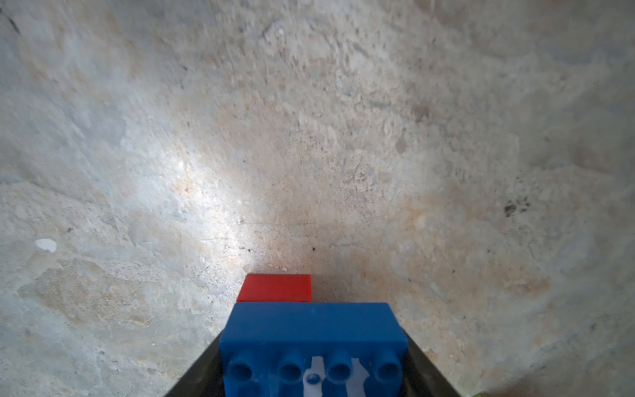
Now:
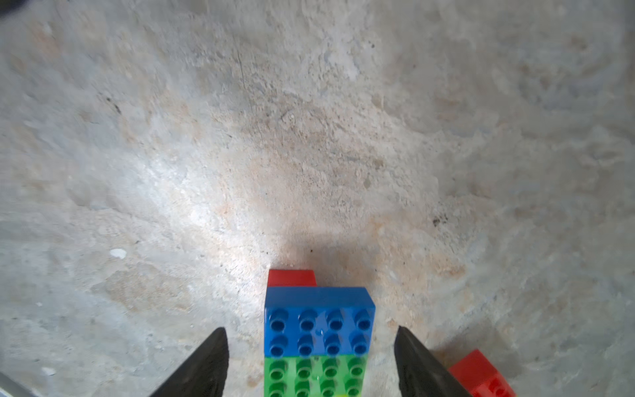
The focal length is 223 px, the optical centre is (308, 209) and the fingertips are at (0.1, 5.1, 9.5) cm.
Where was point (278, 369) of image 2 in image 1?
out of view
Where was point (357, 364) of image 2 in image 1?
out of view
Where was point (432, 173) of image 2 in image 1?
[510, 128]
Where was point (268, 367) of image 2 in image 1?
out of view
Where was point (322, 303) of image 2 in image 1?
[318, 335]
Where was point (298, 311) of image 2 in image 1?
[277, 349]
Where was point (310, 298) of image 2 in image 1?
[299, 325]
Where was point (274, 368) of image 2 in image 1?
out of view
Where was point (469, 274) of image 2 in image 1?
[555, 290]
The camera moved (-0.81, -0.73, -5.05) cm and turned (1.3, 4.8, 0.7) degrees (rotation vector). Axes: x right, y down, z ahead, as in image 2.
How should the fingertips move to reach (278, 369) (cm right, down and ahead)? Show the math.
Same point in image 1: out of view, so can't triangulate
Depth ≈ 12.8 cm
Right of the camera ≈ -1.7 cm
Down from the camera ≈ 8.6 cm
Offset = (right, down, depth) - fingertips = (-1.7, 8.6, 12.8) - (0.1, 5.1, 9.5) = (-1.8, 3.5, 3.3) cm
Between the fingers? no
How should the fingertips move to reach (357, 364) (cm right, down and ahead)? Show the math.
Same point in image 1: out of view, so can't triangulate
Depth ≈ 13.4 cm
Right of the camera ≈ 2.9 cm
Down from the camera ≈ 8.7 cm
Offset = (right, down, depth) - fingertips = (2.9, 8.7, 13.4) - (0.1, 5.1, 9.5) = (2.8, 3.6, 3.9) cm
Between the fingers? no
